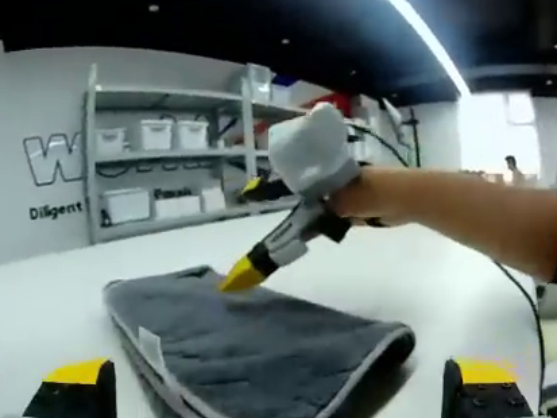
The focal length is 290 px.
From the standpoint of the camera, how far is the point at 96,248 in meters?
0.837

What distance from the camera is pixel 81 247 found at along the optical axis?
214.8 cm

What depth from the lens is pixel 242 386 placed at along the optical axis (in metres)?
0.148

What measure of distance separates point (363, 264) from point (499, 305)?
25.6 cm

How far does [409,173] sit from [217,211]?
100.98 inches

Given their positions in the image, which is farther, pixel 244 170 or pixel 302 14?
pixel 244 170

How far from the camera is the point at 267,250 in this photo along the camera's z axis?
0.885 ft

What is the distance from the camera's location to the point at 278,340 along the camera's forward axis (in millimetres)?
205

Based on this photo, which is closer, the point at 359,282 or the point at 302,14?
the point at 359,282

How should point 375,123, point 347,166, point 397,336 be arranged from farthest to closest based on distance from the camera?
point 375,123 → point 347,166 → point 397,336

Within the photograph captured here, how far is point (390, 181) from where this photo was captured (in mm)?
229

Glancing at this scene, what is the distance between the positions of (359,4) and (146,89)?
237.5cm

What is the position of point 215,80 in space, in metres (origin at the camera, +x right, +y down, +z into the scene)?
(-0.764, -1.600, 3.231)

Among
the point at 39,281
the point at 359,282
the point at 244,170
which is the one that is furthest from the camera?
the point at 244,170

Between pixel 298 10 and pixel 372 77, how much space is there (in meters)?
2.354

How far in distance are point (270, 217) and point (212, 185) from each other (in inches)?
79.42

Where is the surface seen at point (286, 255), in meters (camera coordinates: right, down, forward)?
(0.008, 0.043, 0.264)

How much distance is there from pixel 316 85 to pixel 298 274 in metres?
4.843

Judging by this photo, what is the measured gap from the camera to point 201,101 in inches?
102.65

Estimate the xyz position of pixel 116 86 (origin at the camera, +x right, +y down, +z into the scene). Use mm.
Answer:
(-1239, -984, 1835)

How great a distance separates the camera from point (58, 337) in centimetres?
24.4

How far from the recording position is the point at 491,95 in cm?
408.6

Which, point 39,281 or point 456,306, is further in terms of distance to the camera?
point 39,281
